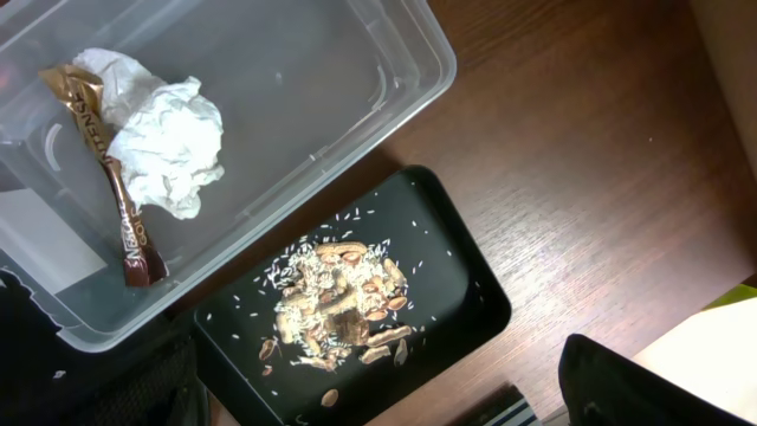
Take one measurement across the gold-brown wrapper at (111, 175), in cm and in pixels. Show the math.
Real size ≈ 17.3 cm
Edges: (65, 65), (155, 282)
Apparent size = sqrt((155 - 65)^2 + (282 - 65)^2) = 235 px
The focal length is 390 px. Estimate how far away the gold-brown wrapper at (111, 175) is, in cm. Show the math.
Depth = focal length * real size / apparent size = 390 * 17.3 / 235 = 28.7 cm
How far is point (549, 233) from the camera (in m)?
0.408
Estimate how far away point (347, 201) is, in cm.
36.7
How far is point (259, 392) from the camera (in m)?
0.384
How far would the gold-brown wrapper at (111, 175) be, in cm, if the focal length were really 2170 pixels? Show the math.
Depth = focal length * real size / apparent size = 2170 * 17.3 / 235 = 159.7 cm
